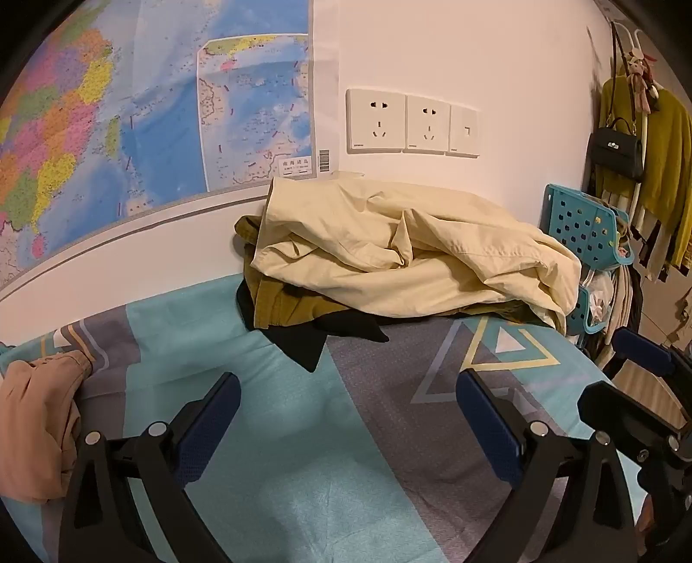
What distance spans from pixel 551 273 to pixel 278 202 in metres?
0.344

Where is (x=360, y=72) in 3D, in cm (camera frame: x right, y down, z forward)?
(1.7, -26.9, 23.4)

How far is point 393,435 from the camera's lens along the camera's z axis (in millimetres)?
214

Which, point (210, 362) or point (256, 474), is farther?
point (210, 362)

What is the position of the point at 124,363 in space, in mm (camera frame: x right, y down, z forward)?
(-296, 89, 252)

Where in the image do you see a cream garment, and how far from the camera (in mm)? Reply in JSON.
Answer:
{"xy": [411, 256], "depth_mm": 278}

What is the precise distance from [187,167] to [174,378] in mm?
236

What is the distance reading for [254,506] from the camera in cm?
15.6

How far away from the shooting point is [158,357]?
0.272m

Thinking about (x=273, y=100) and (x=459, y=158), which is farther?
(x=459, y=158)

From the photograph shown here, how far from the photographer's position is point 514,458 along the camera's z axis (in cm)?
5.4

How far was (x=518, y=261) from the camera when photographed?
0.257 meters

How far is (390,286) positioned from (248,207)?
0.182 m

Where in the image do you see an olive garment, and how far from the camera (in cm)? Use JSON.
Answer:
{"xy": [277, 303], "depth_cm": 28.3}

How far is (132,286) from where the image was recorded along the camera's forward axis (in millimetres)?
254

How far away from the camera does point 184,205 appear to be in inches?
9.58

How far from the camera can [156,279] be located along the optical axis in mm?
268

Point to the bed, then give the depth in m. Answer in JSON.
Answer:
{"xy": [302, 433], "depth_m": 0.216}

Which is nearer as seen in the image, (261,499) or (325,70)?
(261,499)

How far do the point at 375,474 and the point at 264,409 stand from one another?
121 mm
